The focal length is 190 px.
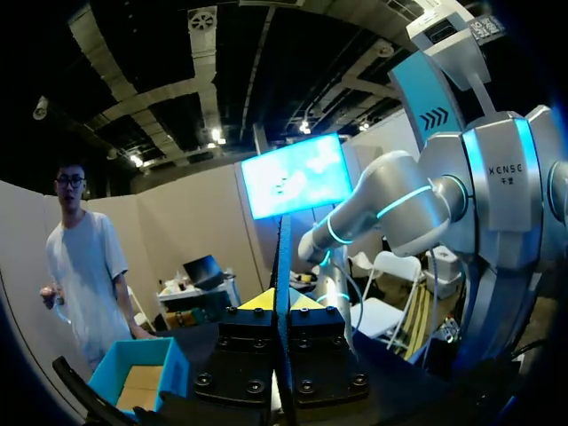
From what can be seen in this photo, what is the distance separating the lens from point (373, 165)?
299 millimetres

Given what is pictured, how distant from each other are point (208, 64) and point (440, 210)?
403.8 centimetres

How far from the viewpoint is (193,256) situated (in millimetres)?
2068

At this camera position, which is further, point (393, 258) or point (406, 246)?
point (393, 258)

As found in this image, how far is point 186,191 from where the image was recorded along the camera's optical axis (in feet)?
6.734

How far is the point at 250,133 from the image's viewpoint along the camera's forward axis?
17.995 ft

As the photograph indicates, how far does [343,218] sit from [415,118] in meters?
2.161

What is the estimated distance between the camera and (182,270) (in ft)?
6.689

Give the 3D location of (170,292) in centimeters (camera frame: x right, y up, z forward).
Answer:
(-106.1, -71.4, 145.0)

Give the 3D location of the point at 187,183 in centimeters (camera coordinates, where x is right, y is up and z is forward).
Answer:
(-115.4, 41.2, 205.3)

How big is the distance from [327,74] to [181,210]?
4229 mm

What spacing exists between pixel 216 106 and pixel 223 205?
3.371 m

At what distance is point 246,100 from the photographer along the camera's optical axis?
4.073m

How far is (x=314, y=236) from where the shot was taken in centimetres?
55.8

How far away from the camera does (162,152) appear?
5.106m

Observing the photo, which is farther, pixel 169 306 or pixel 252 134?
pixel 252 134

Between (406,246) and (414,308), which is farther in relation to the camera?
(414,308)

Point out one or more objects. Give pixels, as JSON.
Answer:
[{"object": "insole", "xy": [284, 266]}]
